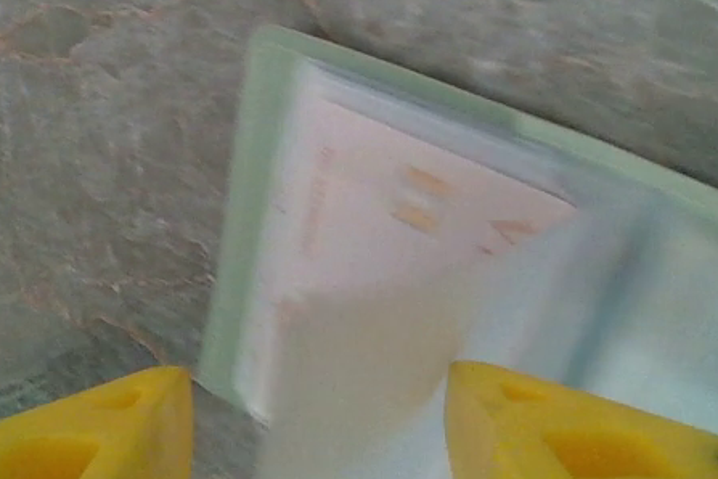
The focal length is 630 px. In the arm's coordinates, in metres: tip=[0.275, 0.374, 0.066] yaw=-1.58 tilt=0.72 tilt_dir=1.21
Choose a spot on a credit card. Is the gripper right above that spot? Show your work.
Credit card: at (387, 306)
Where the gripper would land: (441, 300)
Gap right in the picture ≈ -0.011 m
Gap up in the picture ≈ -0.004 m
Picture right, in the arm's axes = (cos(yaw), sin(yaw)) = (cos(-1.58), sin(-1.58)) = (-0.009, -1.000)
Picture up, in the arm's axes = (-sin(yaw), cos(yaw)) = (1.000, -0.009)
Move = gap right · picture right + gap up · picture up = -0.011 · (-0.009, -1.000) + (-0.004) · (1.000, -0.009) = (-0.004, 0.011) m
Goal = tip + move = (0.275, 0.374) + (-0.004, 0.011) = (0.271, 0.385) m
Distance to move = √((-0.004)² + 0.011²) = 0.012 m
Lined up (within 0.02 m)? 0.012 < 0.02, so yes
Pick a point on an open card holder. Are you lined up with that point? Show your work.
Open card holder: at (246, 192)
Where the gripper would land: (441, 300)
Gap right in the picture ≈ -0.059 m
Gap up in the picture ≈ 0.010 m
Picture right, in the arm's axes = (cos(yaw), sin(yaw)) = (cos(-1.58), sin(-1.58)) = (-0.009, -1.000)
Picture up, in the arm's axes = (-sin(yaw), cos(yaw)) = (1.000, -0.009)
Move = gap right · picture right + gap up · picture up = -0.059 · (-0.009, -1.000) + 0.010 · (1.000, -0.009) = (0.011, 0.059) m
Goal = tip + move = (0.275, 0.374) + (0.011, 0.059) = (0.286, 0.433) m
Distance to move = √(0.011² + 0.059²) = 0.060 m
Lined up (within 0.02 m)? 0.060 ≥ 0.02, so no
